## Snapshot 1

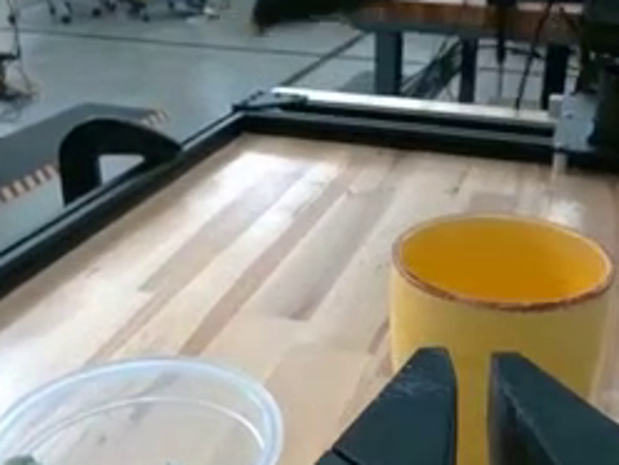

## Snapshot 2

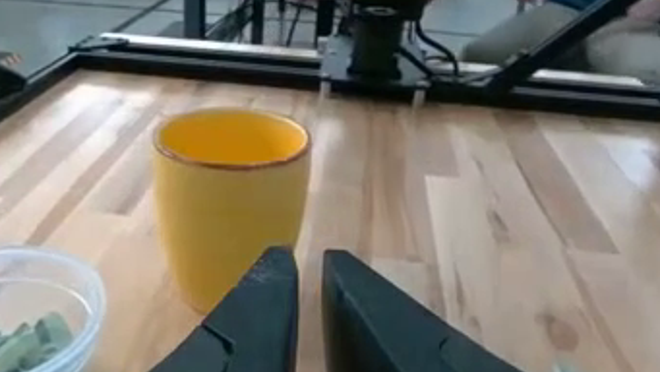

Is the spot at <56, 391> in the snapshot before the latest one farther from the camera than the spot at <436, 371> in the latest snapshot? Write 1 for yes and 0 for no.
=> 1
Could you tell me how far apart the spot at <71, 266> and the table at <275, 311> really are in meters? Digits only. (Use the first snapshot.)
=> 0.152
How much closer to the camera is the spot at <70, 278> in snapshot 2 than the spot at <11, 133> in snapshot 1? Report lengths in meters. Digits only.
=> 3.334
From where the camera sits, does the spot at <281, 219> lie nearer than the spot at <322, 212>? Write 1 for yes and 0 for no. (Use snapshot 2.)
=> 1
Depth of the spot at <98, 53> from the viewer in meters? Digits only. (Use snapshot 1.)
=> 4.356
